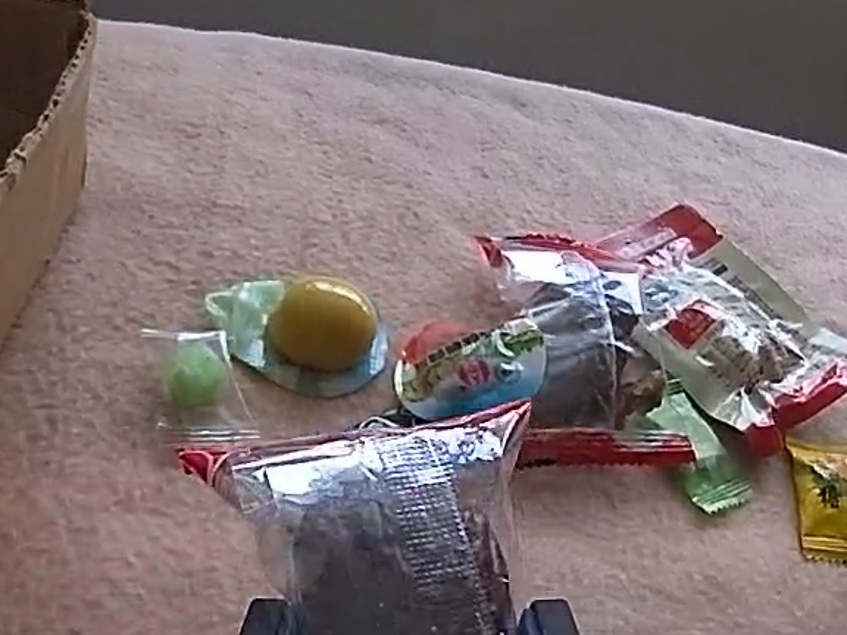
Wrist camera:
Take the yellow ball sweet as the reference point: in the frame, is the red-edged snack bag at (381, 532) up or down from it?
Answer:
down
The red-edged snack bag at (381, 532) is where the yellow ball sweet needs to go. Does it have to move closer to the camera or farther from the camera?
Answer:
closer
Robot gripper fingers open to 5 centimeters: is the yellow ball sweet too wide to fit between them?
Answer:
nope
